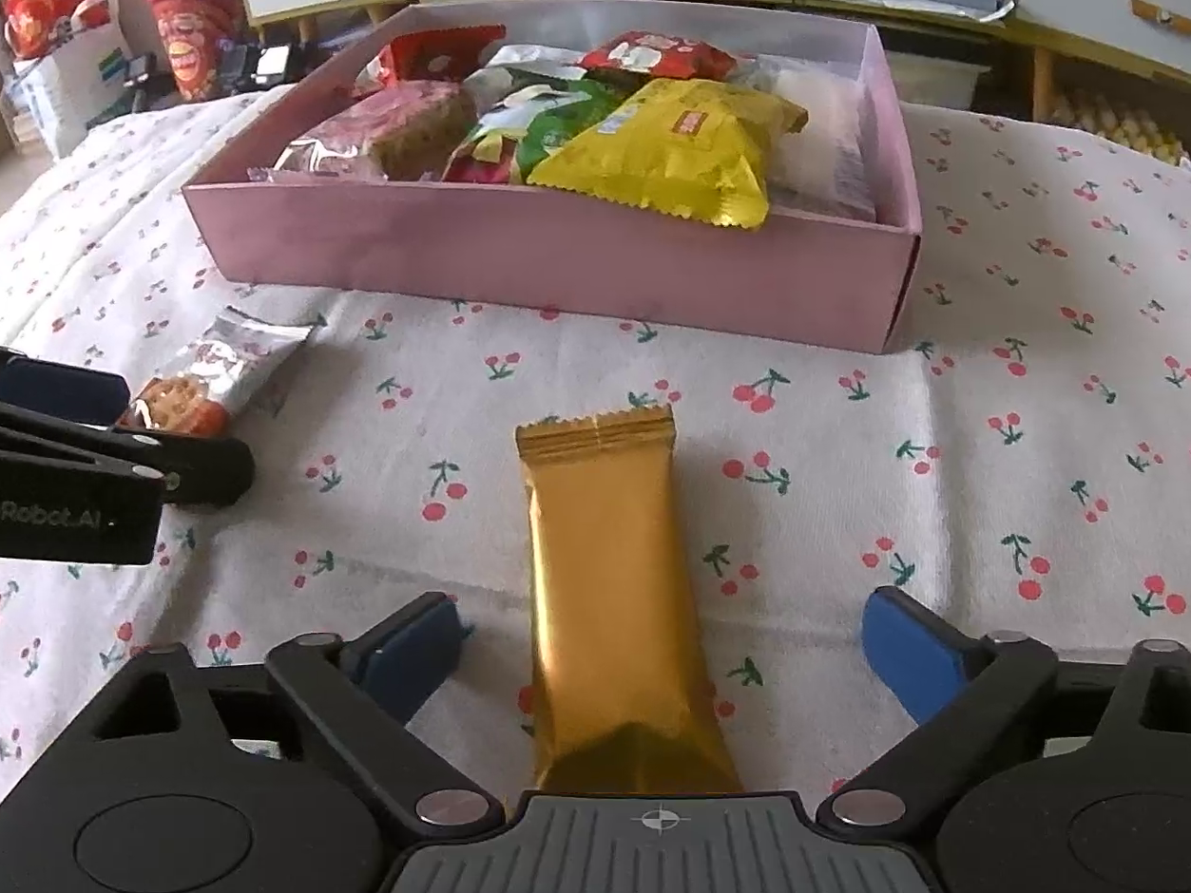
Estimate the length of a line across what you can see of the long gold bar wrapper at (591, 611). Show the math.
True size ≈ 3.4 cm
Edges: (530, 619), (694, 599)
Apparent size = √((694 − 530)² + (619 − 599)²) = 165 px
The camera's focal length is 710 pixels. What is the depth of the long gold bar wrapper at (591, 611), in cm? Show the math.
Depth = focal length × true size / apparent size = 710 × 3.4 / 165 = 14.6 cm
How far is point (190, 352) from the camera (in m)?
0.191
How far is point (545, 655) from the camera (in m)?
0.135
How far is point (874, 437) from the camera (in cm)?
18.3
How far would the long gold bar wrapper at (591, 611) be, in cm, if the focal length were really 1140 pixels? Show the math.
Depth = focal length × true size / apparent size = 1140 × 3.4 / 165 = 23.5 cm
